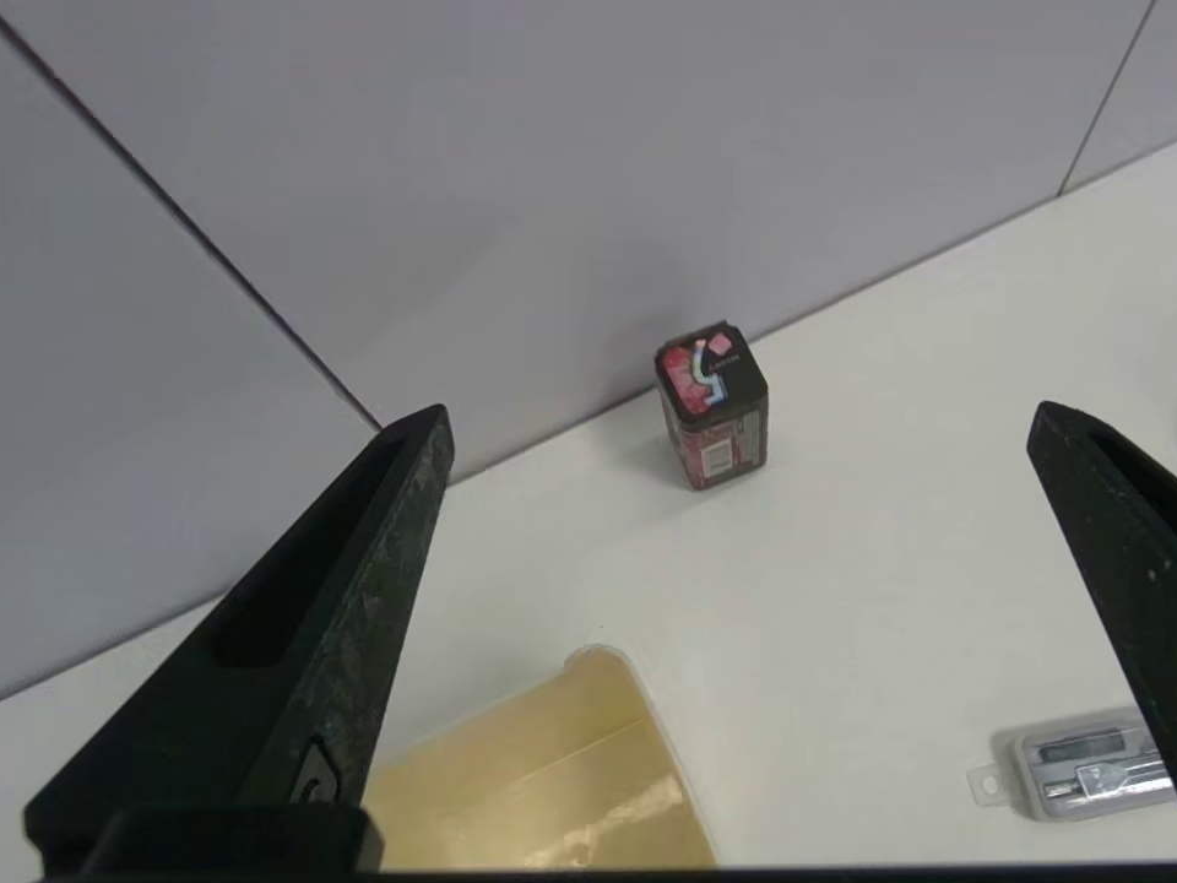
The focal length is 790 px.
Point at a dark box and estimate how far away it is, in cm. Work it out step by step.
Position in the image: (706, 366)
Opposite edges: (667, 421), (765, 386)
Apparent span = sqrt((765 - 667)**2 + (421 - 386)**2) = 104 px
Actual span ~ 4.5 cm
Distance = focal length * actual span / apparent span = 790 * 4.5 / 104 = 34.2 cm
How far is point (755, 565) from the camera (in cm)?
39.8
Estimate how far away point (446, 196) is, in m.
0.272
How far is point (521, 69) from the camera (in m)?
0.244
